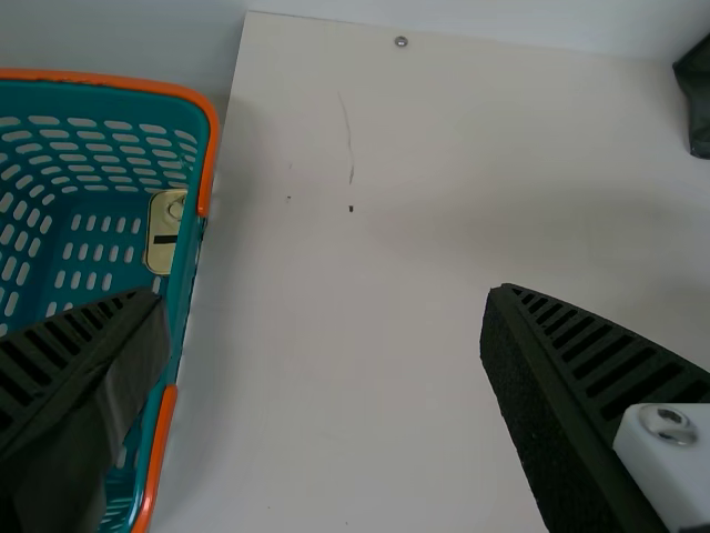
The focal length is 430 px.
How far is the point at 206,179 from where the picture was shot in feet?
1.077

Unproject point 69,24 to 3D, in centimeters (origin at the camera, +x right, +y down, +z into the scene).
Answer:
(-32.4, -26.6, 48.5)

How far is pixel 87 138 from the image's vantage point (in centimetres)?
42.9

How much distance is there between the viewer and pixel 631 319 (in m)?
0.391

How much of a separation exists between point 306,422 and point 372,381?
0.061 metres

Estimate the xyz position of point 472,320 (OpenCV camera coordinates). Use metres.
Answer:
(0.102, 0.053, 0.378)

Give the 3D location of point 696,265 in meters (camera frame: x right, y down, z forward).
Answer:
(0.329, 0.006, 0.413)

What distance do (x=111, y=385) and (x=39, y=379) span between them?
0.47 inches

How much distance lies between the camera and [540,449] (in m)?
0.080

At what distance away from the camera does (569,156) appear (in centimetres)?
44.1

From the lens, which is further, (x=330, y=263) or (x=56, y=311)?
(x=56, y=311)

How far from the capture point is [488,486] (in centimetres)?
33.6

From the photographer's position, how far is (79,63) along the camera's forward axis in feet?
1.760

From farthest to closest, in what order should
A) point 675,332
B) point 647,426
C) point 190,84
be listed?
point 190,84, point 675,332, point 647,426

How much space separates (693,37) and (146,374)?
60.9cm

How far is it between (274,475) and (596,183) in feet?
1.320

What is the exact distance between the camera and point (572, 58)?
484mm

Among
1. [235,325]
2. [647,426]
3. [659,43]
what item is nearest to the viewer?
[647,426]

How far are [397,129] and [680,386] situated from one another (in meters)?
0.392

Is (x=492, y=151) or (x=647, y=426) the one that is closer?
(x=647, y=426)

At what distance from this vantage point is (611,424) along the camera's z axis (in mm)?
69

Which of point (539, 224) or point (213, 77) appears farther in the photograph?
point (213, 77)

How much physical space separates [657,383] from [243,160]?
387 mm
